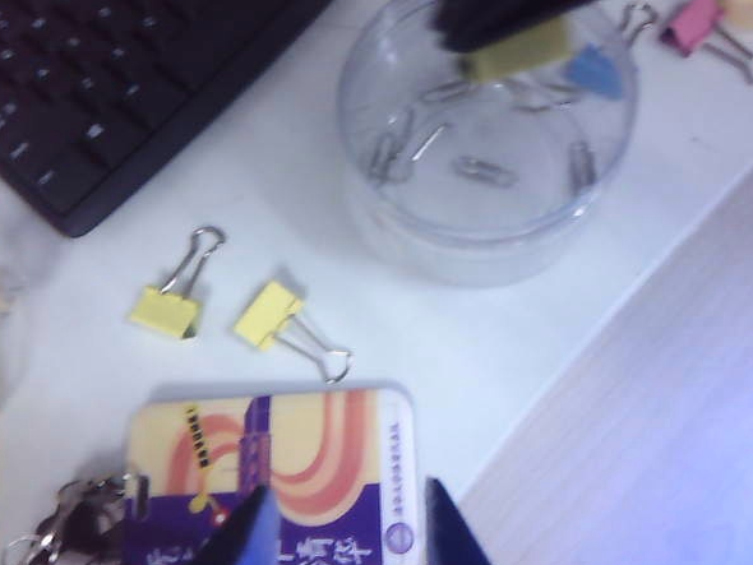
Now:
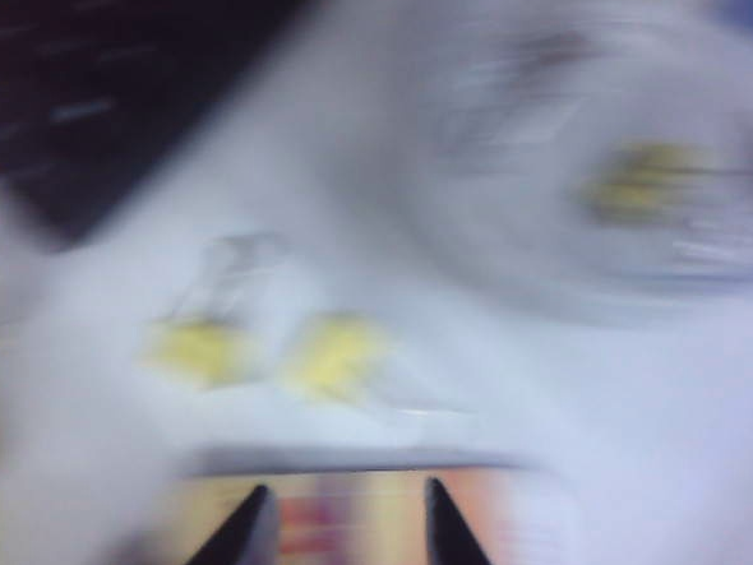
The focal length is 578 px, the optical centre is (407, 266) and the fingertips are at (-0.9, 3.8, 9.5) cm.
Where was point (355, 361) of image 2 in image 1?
[281, 316]
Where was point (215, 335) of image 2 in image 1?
[185, 300]
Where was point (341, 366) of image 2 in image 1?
[271, 320]
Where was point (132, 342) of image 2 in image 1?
[122, 306]
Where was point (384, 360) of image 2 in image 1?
[302, 314]
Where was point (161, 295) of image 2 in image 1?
[150, 269]
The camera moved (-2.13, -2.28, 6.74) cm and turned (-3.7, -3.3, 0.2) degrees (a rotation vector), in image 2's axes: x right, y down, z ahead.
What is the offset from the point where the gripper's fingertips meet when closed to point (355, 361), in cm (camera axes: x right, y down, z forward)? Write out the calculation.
In image 1: (281, 316)
Lens distortion: small
Corrected for the turn = (281, 316) rotated by (3.7, 3.3, -0.2) degrees = (316, 279)
Parallax in y = 279 - 361 = -82 px
Pixels from centre = 279 - 266 = 13 px
Depth = (focal length × move down - pixels from centre × move ahead) / parallax = (578 × (-2.28) - 13 × 6.74) / (-82) = (-1317.84 - 87.62) / (-82) = -1405.46 / (-82) = 17.1 cm
Right of the camera = (x - centre x) × depth / focal length = (355 - 407) × 17.1 / 578 = -1.5 cm
Down from the camera = (y - centre y) × depth / focal length = (361 - 266) × 17.1 / 578 = 2.8 cm
From the fingertips = (right, down, depth) - fingertips = (-1.5, 2.8, 17.1) - (-0.9, 3.8, 9.5) = (-0.6, -1.0, 7.6) cm
Between the fingers? no
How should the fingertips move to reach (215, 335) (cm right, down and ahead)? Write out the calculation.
In image 1: (185, 300)
Lens distortion: small
Corrected for the turn = (185, 300) rotated by (3.7, 3.3, -0.2) degrees = (223, 263)
Parallax in y = 263 - 335 = -72 px
Pixels from centre = 263 - 266 = -3 px
Depth = (focal length × move down - pixels from centre × move ahead) / parallax = (578 × (-2.28) - (-3) × 6.74) / (-72) = (-1317.84 - (-20.22)) / (-72) = -1297.62 / (-72) = 18.0 cm
Right of the camera = (x - centre x) × depth / focal length = (215 - 407) × 18.0 / 578 = -6.0 cm
Down from the camera = (y - centre y) × depth / focal length = (335 - 266) × 18.0 / 578 = 2.1 cm
From the fingertips = (right, down, depth) - fingertips = (-6.0, 2.1, 18.0) - (-0.9, 3.8, 9.5) = (-5.1, -1.7, 8.5) cm
Between the fingers? no
